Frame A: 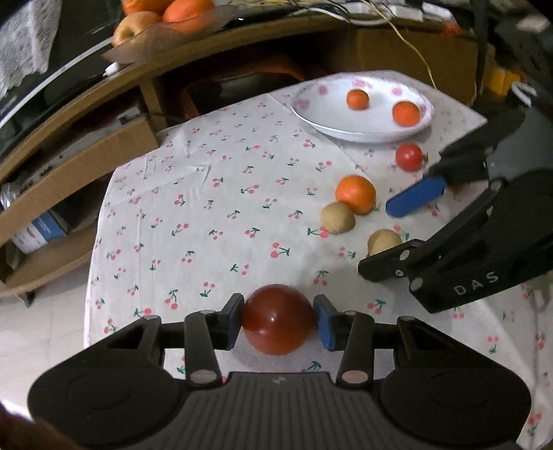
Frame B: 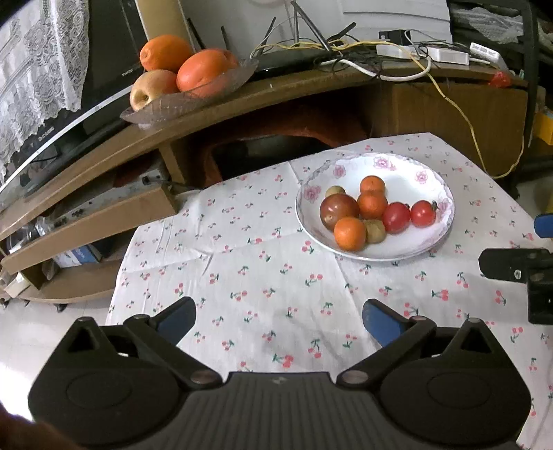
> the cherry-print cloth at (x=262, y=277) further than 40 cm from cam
Nope.
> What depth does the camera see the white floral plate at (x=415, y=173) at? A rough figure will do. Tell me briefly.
About 29 cm from the camera.
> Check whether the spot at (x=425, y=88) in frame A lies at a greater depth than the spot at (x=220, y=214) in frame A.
Yep.
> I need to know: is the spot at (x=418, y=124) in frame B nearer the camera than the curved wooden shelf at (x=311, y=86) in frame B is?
Nope.
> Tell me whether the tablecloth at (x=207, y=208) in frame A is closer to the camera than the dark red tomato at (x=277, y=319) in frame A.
Nope.
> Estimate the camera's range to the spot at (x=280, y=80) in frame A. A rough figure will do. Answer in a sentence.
The depth is 43 cm.
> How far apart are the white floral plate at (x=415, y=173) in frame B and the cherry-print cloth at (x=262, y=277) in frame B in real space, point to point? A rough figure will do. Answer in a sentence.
I get 23 cm.
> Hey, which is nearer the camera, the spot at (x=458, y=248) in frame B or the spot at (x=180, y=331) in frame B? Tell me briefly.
The spot at (x=180, y=331) in frame B, it seems.
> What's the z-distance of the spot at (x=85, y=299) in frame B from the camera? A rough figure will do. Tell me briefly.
About 52 cm from the camera.
